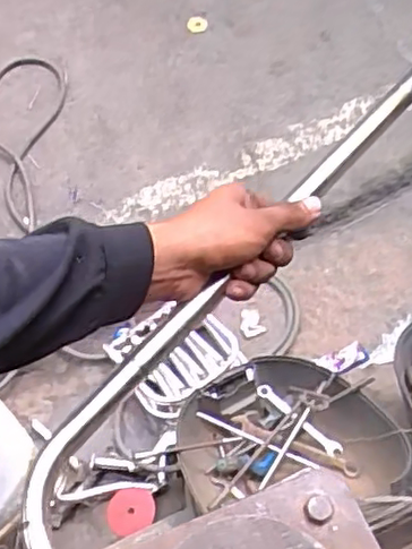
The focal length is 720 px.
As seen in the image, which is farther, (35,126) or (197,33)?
(197,33)

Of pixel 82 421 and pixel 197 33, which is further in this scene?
pixel 197 33

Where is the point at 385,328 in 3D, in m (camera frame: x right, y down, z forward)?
(0.422, 0.130, 1.721)

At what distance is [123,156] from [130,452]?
0.725 meters

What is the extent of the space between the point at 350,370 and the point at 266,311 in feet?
0.809

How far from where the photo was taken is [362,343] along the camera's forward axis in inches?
66.90

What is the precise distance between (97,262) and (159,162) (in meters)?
1.394

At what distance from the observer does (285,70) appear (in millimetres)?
2020

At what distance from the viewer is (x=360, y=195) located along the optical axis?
6.096 ft

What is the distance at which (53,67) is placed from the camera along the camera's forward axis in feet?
6.451

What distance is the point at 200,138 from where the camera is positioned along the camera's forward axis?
74.46 inches

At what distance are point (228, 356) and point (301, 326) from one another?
24.3 cm

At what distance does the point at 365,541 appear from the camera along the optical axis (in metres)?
0.513

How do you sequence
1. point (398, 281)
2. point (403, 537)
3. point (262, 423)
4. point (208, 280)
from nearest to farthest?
point (208, 280), point (403, 537), point (262, 423), point (398, 281)

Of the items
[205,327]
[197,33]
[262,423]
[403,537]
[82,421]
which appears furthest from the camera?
[197,33]

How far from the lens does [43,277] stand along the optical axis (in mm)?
442

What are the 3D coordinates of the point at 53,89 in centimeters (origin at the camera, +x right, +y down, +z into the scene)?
(-40.8, -49.1, 192.5)

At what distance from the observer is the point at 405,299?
1.745 meters

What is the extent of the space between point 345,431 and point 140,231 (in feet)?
3.370

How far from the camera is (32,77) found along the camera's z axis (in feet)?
6.589

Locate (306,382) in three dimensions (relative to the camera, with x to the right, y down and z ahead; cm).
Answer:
(20.1, 21.7, 145.2)

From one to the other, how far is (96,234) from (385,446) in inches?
42.15

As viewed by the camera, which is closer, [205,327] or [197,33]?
[205,327]
